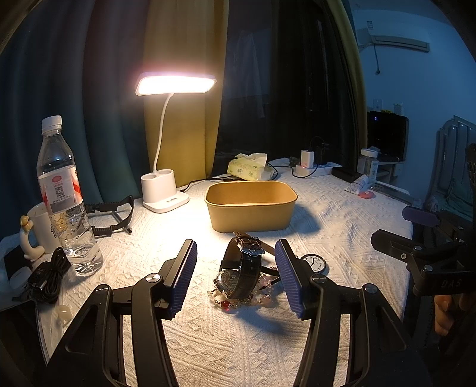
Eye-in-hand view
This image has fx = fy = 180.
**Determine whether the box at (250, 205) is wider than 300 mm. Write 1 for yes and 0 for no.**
0

